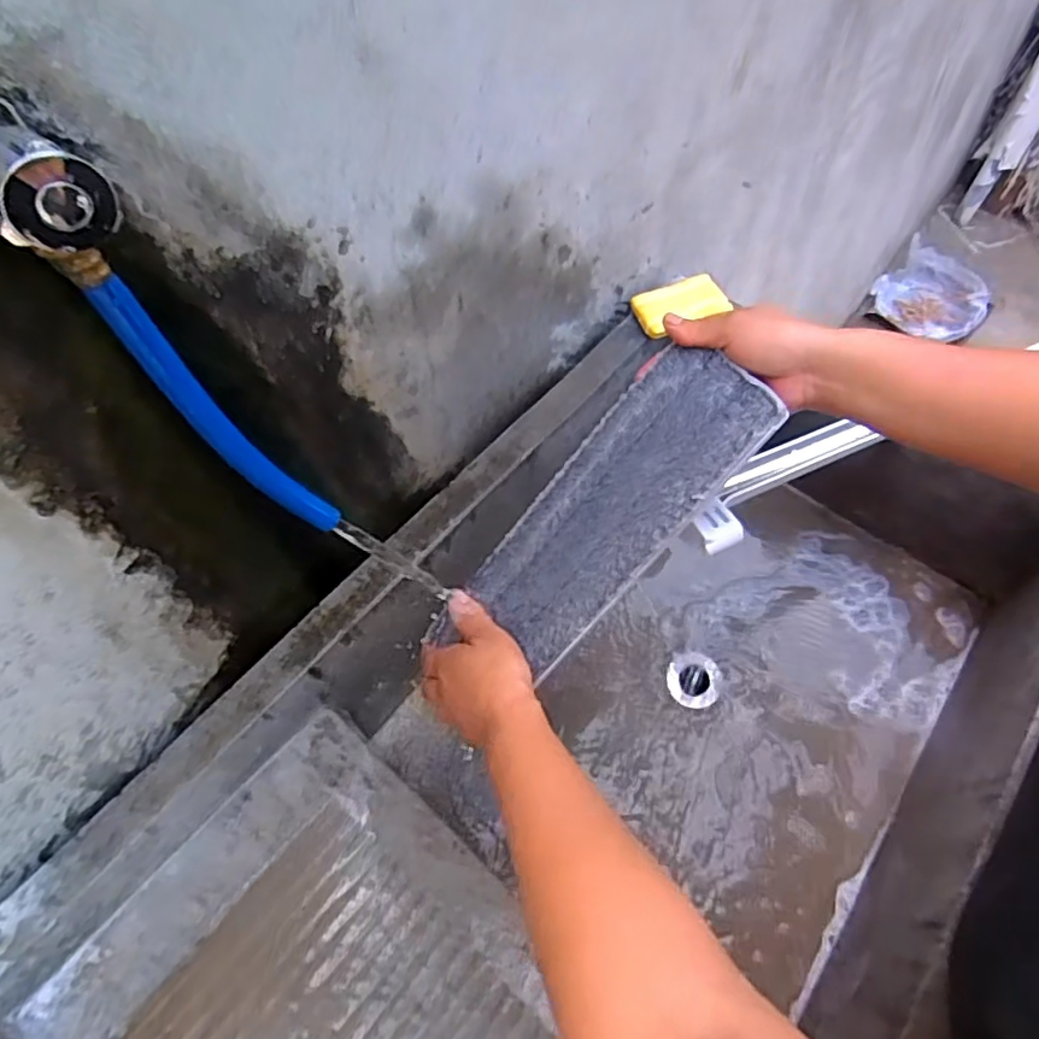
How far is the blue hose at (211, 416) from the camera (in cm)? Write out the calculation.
Edge pixels: (91, 286), (322, 531)
Physical size ~ 17.3 cm
Size in pixels = sqrt((322 - 91)**2 + (531 - 286)**2) = 337 px
Focal length ~ 680 px
Distance = focal length * physical size / size in pixels = 680 * 17.3 / 337 = 34.9 cm
